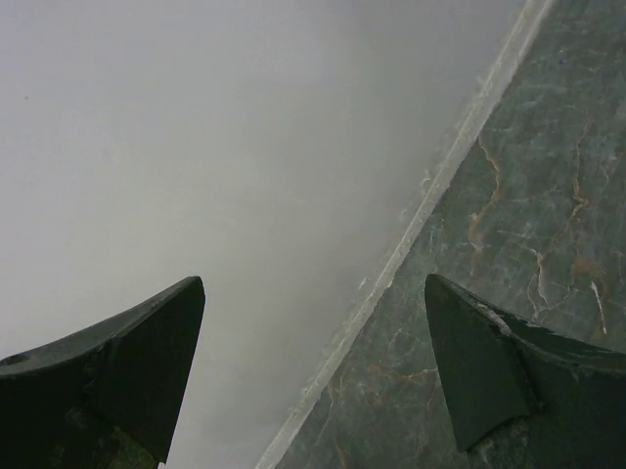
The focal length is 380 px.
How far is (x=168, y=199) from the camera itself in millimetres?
273

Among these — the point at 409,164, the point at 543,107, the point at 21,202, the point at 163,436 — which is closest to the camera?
the point at 163,436

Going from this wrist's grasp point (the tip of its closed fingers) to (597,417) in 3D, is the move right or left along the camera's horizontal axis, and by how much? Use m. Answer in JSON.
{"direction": "right", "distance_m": 0.045}

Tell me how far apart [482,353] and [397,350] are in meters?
0.288

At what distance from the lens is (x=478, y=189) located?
0.335 metres

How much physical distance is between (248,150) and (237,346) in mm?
193

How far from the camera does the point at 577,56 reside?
290mm

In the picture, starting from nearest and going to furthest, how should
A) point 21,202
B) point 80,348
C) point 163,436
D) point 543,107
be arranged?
1. point 80,348
2. point 163,436
3. point 21,202
4. point 543,107

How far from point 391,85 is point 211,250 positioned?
7.81 inches

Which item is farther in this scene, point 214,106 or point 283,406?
point 283,406

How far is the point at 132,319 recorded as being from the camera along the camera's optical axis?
3.86 inches

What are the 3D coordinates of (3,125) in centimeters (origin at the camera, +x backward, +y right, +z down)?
(-21.2, -17.7, -6.1)

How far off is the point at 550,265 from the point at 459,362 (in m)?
0.209

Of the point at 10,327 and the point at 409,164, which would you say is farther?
the point at 409,164

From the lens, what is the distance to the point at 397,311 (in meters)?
0.379

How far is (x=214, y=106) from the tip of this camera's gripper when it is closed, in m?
0.166

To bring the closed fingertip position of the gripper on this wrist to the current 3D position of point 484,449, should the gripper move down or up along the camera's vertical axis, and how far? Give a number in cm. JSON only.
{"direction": "down", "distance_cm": 3.6}

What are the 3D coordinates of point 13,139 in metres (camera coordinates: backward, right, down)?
(-0.217, -0.176, -0.054)

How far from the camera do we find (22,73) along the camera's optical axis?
8.09 inches

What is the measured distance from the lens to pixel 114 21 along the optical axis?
0.698ft

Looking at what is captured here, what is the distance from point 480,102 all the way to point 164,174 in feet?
0.907

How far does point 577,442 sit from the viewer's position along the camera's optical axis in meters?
0.064

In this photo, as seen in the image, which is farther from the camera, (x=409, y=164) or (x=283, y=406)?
(x=283, y=406)

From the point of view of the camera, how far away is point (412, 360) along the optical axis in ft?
1.162

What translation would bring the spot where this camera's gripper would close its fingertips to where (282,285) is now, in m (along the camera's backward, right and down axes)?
(-0.208, -0.032, 0.029)

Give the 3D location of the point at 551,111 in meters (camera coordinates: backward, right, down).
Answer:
(-0.298, 0.183, -0.096)

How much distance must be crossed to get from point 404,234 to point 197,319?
27.7cm
